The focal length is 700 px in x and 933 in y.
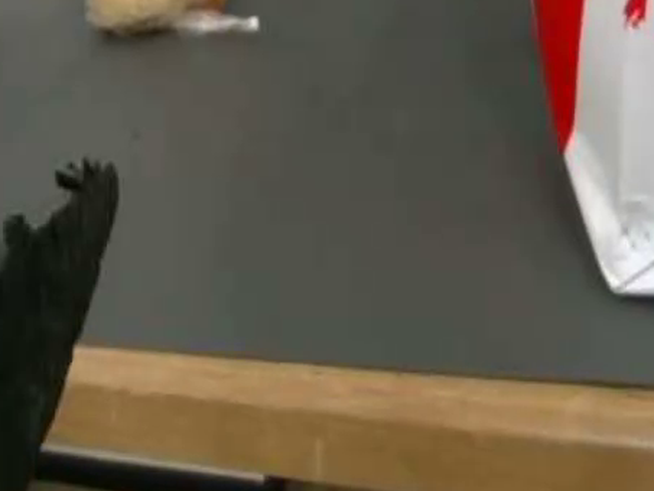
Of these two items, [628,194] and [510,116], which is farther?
[510,116]

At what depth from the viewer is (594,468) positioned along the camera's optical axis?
0.213 metres

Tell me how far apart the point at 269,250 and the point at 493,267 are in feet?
0.294

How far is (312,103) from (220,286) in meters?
0.139

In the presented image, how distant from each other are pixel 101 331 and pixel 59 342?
0.546 ft

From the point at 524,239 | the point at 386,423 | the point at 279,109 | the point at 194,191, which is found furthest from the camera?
the point at 279,109

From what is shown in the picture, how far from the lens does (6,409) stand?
9.2cm

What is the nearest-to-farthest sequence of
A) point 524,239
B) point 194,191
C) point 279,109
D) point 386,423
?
point 386,423 < point 524,239 < point 194,191 < point 279,109

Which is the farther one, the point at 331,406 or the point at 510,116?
the point at 510,116

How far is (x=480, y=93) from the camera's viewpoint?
1.238 ft

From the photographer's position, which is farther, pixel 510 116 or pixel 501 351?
pixel 510 116

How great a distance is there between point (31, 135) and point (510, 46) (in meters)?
0.281

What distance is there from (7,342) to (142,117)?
31.8 cm

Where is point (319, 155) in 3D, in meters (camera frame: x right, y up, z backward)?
(-0.003, 0.033, -0.343)

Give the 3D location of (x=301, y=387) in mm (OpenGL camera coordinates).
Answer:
(-8, -35, -235)

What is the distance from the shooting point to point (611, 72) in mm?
223

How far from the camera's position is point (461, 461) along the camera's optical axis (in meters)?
0.223

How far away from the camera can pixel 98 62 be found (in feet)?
1.553

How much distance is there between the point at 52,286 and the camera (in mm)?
103

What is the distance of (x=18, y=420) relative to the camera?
94 millimetres

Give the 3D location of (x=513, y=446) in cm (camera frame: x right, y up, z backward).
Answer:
(5.7, -4.6, -21.8)

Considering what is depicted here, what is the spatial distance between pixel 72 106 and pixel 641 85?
0.324 m

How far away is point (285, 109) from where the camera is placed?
38.7cm
